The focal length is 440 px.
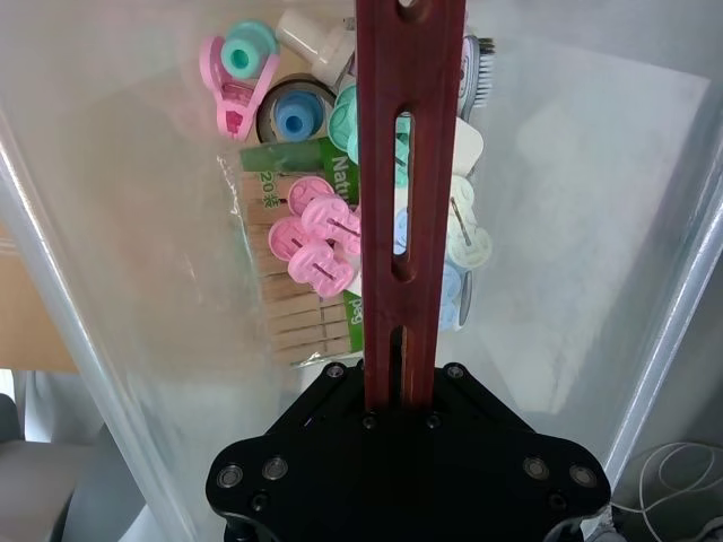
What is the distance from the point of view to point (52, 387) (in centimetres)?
59.4

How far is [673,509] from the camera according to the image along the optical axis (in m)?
1.416

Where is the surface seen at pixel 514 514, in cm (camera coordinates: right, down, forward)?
(3.5, 5.4, 9.8)

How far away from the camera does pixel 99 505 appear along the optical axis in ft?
1.430

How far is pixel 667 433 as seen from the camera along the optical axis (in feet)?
4.469

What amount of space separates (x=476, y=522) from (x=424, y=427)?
28 mm

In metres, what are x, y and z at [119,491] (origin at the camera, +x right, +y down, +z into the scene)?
(-0.244, 0.224, 0.446)

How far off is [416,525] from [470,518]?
0.040 feet

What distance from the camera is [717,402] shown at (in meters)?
1.309

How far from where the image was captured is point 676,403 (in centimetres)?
130.4

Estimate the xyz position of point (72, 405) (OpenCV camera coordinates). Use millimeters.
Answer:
(-395, 186, 607)

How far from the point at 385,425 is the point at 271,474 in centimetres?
3.2

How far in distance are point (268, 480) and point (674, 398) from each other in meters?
1.554

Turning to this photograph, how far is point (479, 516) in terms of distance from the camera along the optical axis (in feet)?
0.319

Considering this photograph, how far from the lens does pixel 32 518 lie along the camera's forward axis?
16.70 inches

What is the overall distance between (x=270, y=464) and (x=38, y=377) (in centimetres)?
63.8

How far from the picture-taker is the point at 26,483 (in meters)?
0.463

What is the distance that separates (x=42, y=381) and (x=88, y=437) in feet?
0.342
